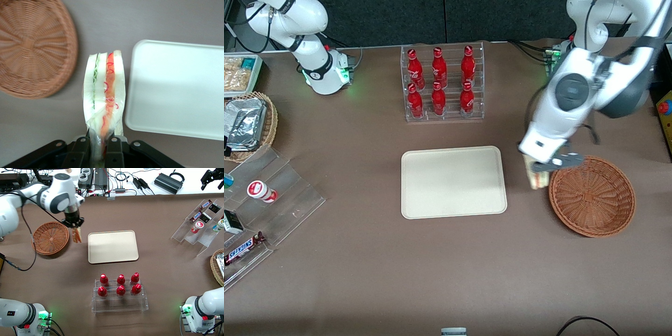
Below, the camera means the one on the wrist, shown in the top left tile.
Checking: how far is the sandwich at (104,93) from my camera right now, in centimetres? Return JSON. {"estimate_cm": 14.8}
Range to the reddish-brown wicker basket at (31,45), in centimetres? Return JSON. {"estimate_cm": 37.2}
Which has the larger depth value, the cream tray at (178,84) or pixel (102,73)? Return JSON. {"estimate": "cream tray at (178,84)"}
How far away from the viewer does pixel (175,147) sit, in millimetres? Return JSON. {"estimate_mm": 432}
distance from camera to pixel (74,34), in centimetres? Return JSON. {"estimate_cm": 31.4}
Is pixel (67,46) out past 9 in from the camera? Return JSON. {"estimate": true}
